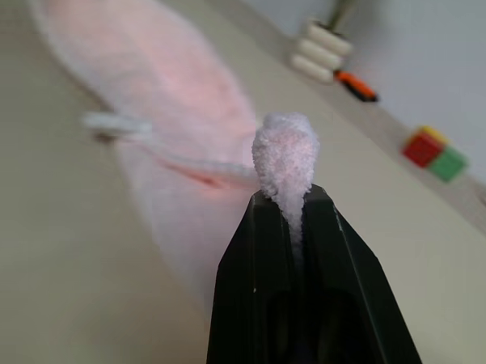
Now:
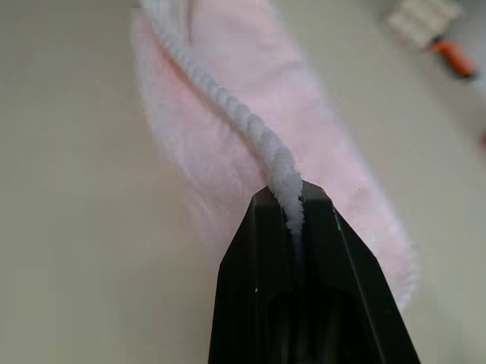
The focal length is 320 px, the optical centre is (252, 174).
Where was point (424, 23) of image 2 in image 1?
[323, 60]
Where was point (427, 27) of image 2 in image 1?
[326, 63]
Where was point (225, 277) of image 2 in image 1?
on the gripper
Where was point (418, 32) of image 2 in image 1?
[320, 68]
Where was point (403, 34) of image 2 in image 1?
[308, 71]
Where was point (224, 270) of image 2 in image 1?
on the gripper
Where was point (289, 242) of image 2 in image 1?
on the gripper
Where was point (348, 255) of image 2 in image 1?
on the gripper
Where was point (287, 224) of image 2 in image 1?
on the gripper
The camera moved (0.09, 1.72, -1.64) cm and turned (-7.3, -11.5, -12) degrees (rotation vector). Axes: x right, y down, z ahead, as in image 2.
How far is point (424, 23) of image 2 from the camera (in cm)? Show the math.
In image 1: (323, 60)
Lens distortion: small
With the camera's turn undone = (323, 60) rotated by (7.3, 11.5, 12) degrees = (431, 28)
Disparity in x = 431 - 424 = 7 px, too small to triangulate
Estimated depth ≈ 49.9 cm
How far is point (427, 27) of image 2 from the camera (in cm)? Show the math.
In image 1: (326, 63)
Lens distortion: small
With the camera's turn undone = (326, 63) rotated by (7.3, 11.5, 12) degrees = (434, 32)
Disparity in x = 434 - 427 = 7 px, too small to triangulate
Estimated depth ≈ 50.2 cm
